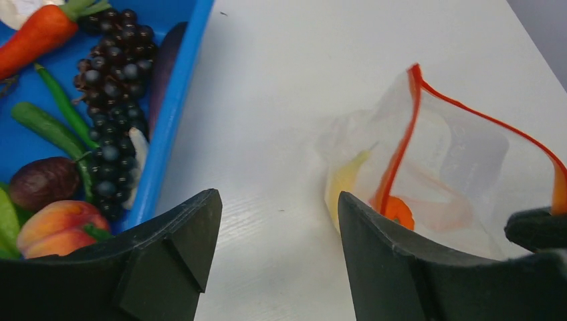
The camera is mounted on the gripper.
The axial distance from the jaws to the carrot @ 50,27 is 26 cm.
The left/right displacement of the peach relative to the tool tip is 22 cm left.
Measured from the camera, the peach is 27 cm away.
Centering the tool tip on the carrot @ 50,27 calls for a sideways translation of 29 cm left.
